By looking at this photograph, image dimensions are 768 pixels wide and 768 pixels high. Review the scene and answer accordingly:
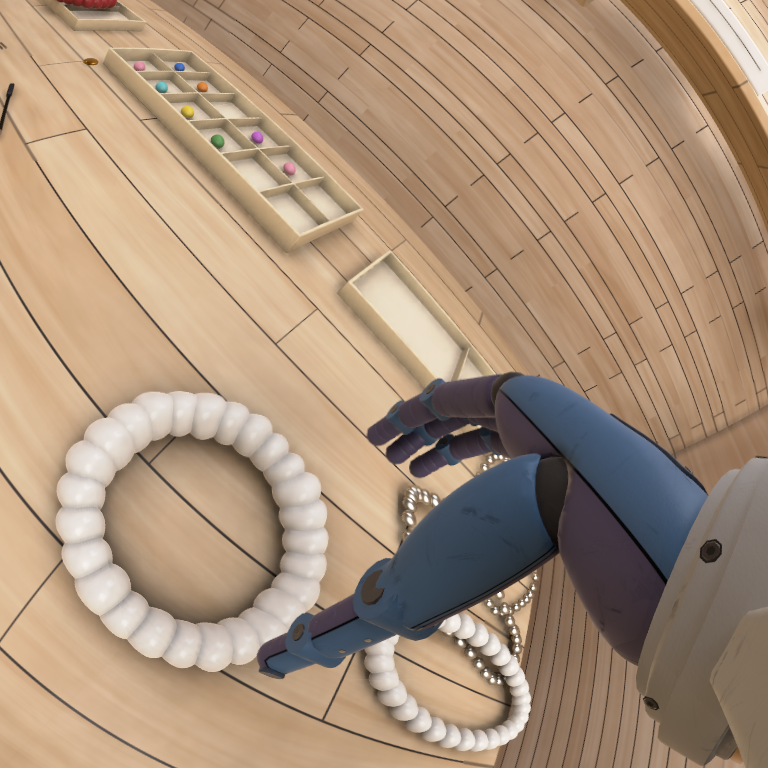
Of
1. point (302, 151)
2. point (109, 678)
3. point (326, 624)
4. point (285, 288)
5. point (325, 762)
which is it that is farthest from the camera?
point (302, 151)

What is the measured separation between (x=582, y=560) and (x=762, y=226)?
1300 millimetres

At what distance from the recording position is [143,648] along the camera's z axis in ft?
0.492

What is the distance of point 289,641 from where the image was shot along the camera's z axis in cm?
10.8

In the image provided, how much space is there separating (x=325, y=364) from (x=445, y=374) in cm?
21.9

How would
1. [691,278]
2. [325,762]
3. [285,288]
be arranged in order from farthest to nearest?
[691,278] → [285,288] → [325,762]

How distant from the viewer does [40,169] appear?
231mm

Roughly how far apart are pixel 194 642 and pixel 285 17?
1.453m

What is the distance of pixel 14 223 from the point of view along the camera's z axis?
7.93 inches

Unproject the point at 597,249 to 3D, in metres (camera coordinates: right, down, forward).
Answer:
(0.606, -0.382, 0.904)

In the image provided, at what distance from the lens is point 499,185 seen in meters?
0.911

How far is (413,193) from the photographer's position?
1.009 meters

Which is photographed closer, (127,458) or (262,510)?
(127,458)

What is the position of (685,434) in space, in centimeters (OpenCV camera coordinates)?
(112.6, 18.9, 108.3)

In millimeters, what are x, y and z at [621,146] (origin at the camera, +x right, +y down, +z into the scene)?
(628, -628, 716)

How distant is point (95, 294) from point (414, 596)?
330 millimetres

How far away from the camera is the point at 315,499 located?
28.4 centimetres

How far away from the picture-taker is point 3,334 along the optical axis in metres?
0.178

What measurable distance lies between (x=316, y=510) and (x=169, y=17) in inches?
48.26

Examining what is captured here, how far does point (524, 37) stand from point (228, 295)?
100.8cm

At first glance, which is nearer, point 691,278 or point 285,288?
point 285,288

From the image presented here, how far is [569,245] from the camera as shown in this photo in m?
0.932

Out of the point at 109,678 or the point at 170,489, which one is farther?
the point at 170,489
